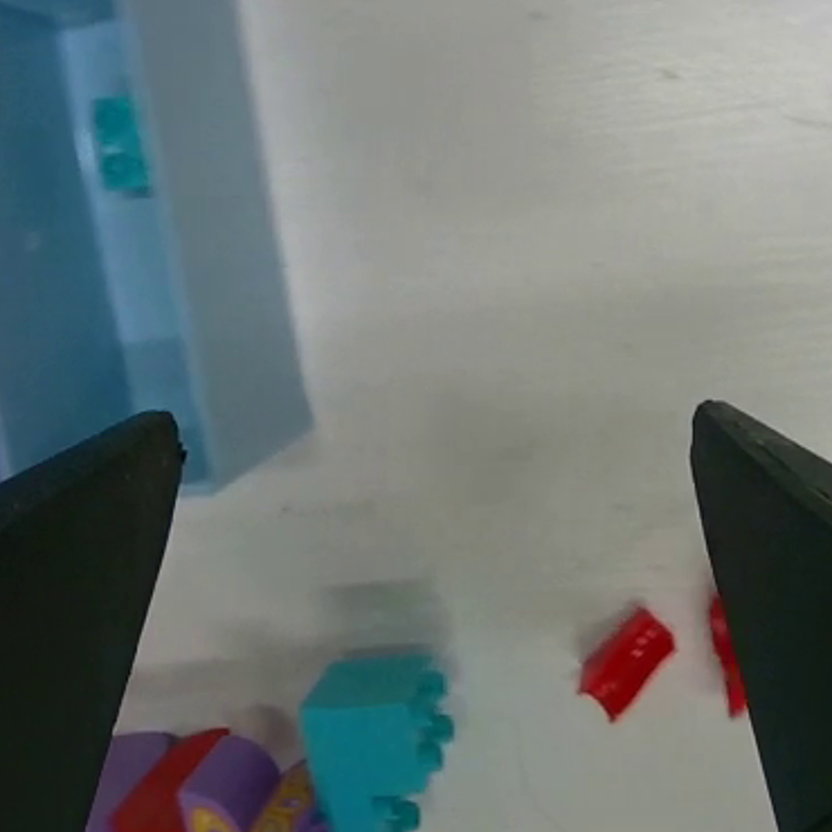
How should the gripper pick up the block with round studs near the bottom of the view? Grip its flat sides gently
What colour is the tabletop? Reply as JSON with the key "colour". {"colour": "white"}
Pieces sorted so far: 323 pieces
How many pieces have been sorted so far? So far, 323 pieces have been sorted.
You're trying to reach the teal brick seen at (376,736). Move left or right? left
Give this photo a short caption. Gripper above scattered toy blocks
Give me the range from the camera to the teal brick seen at (376,736). (in inches) No need to be exact. Digits only. 11
